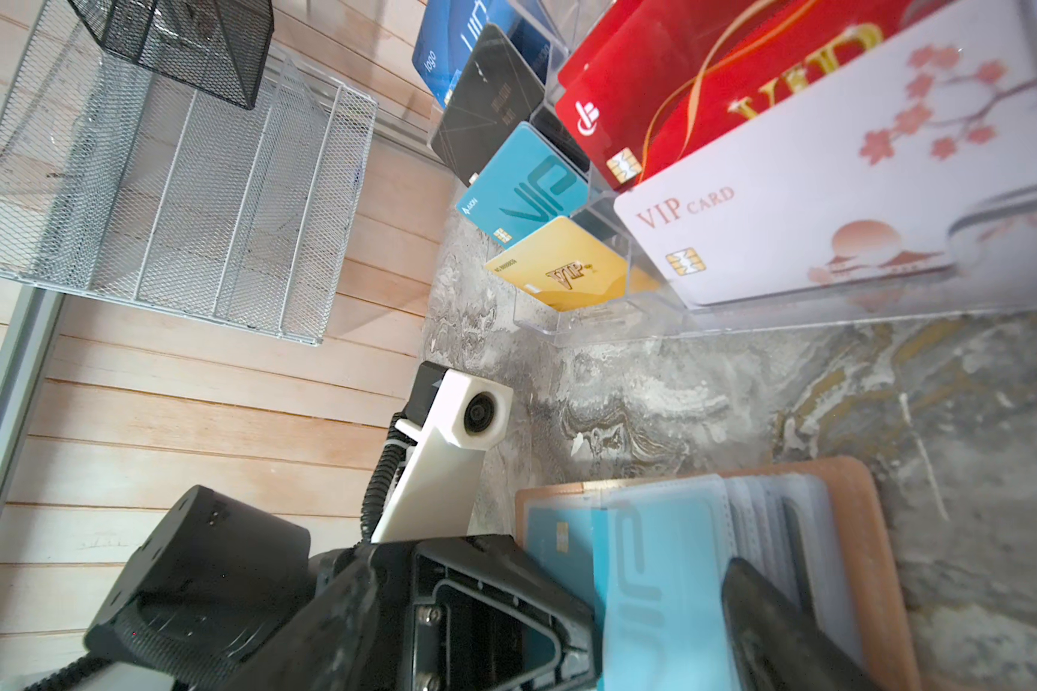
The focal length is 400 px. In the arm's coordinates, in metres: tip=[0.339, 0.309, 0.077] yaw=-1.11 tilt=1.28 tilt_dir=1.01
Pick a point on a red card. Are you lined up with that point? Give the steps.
Red card: pixel (653, 53)
Spot straight below the gripper: (664, 580)
Offset right in the image: about 0.059 m (measured parallel to the ground, though from here the point appears left of the landing spot)
Offset up in the image: about 0.106 m
Image right, in the arm's axes = (cos(yaw), sin(yaw)) = (cos(-1.11), sin(-1.11)) = (0.445, -0.896)
Image up, in the arm's axes = (-sin(yaw), cos(yaw)) = (0.896, 0.445)
Move = offset right * image right + offset up * image up = 0.059 * (0.445, -0.896) + 0.106 * (0.896, 0.445) = (0.121, -0.006) m
Target = tip + move = (0.339, 0.309) + (0.121, -0.006) = (0.460, 0.303) m
Distance to move = sqrt(0.121^2 + (-0.006)^2) = 0.121 m
Lined up (within 0.02 m)? 0.121 >= 0.02, so no
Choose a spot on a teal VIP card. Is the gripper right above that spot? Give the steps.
Teal VIP card: pixel (529, 188)
Spot straight below the gripper: (664, 580)
Offset right in the image: about -0.014 m
Offset up in the image: about 0.136 m
Image right, in the arm's axes = (cos(yaw), sin(yaw)) = (cos(-1.11), sin(-1.11)) = (0.445, -0.896)
Image up, in the arm's axes = (-sin(yaw), cos(yaw)) = (0.896, 0.445)
Move = offset right * image right + offset up * image up = -0.014 * (0.445, -0.896) + 0.136 * (0.896, 0.445) = (0.116, 0.073) m
Target = tip + move = (0.339, 0.309) + (0.116, 0.073) = (0.455, 0.382) m
Distance to move = sqrt(0.116^2 + 0.073^2) = 0.137 m
Lined up (within 0.02 m)? 0.137 >= 0.02, so no
